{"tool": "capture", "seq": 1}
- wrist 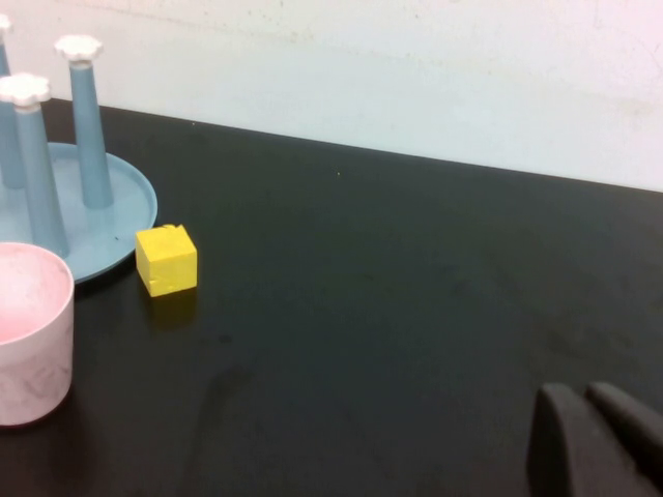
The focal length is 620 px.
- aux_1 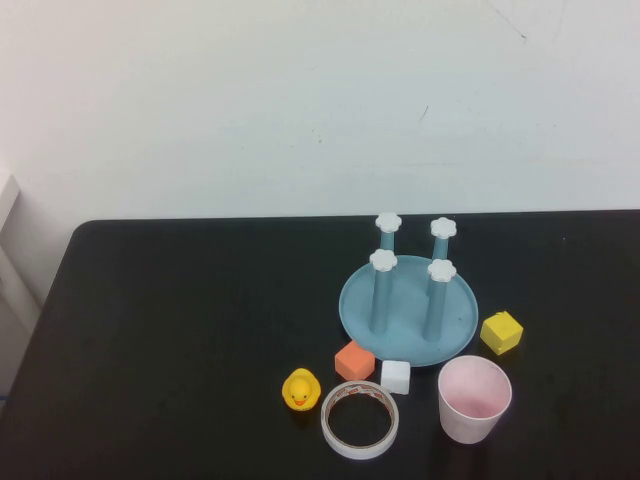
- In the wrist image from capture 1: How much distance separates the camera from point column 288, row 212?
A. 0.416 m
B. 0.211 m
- A
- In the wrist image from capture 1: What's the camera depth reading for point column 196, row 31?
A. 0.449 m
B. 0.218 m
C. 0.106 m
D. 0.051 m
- A
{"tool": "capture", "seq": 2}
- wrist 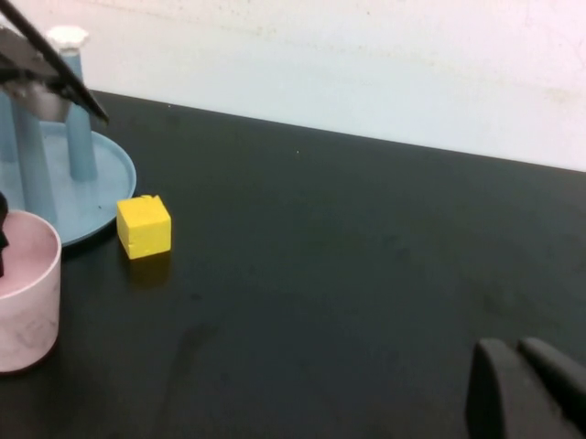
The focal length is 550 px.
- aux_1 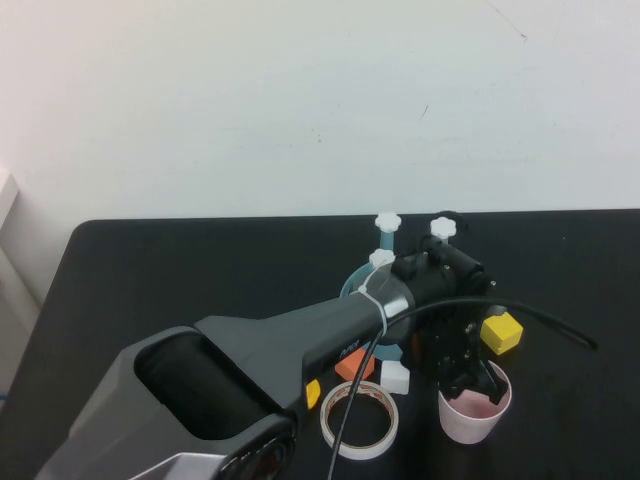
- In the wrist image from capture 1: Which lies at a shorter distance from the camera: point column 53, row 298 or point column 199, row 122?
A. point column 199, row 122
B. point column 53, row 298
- B
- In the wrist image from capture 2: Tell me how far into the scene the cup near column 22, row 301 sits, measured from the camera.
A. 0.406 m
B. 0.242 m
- B
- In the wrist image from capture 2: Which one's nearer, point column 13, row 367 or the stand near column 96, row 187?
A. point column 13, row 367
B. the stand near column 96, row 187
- A
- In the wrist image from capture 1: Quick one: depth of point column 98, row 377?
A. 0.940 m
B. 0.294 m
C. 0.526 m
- B
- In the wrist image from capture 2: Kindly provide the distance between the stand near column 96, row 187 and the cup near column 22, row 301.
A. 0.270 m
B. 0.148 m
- B
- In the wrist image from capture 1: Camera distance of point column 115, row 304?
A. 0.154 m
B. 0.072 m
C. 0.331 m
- C
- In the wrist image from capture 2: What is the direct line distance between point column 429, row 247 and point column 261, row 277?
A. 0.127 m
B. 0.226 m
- A
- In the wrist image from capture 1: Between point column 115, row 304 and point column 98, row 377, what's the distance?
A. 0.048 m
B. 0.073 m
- A
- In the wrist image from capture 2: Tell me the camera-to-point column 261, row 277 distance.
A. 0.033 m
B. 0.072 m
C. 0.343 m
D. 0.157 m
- C
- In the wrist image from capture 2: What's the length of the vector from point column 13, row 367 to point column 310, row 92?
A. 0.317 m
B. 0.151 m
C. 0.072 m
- A
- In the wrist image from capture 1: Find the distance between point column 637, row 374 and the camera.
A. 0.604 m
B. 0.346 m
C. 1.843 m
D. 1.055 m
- B
